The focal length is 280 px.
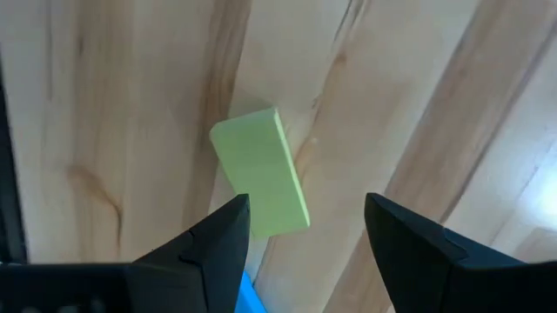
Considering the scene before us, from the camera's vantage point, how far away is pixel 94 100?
0.399 ft

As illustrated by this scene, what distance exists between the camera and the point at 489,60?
121mm

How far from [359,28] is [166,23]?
7.6cm

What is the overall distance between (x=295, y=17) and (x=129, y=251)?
150mm

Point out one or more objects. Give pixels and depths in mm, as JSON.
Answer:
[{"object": "light green bar block", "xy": [260, 169], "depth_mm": 124}]

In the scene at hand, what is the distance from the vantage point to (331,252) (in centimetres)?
16.5

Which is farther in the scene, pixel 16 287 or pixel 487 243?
pixel 487 243

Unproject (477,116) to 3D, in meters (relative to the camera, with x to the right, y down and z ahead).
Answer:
(0.091, -0.019, 0.132)

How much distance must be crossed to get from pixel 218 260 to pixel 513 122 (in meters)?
0.148

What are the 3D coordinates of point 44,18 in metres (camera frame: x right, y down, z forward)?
(-0.092, -0.053, 0.107)

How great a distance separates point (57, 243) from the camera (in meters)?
0.155

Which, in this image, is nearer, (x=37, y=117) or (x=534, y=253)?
(x=37, y=117)

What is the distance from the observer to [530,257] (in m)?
0.173

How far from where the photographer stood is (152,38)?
112mm

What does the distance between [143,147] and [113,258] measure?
0.077 metres

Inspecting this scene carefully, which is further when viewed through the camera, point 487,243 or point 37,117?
point 487,243

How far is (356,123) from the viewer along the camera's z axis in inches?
5.17

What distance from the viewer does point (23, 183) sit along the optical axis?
0.453 ft
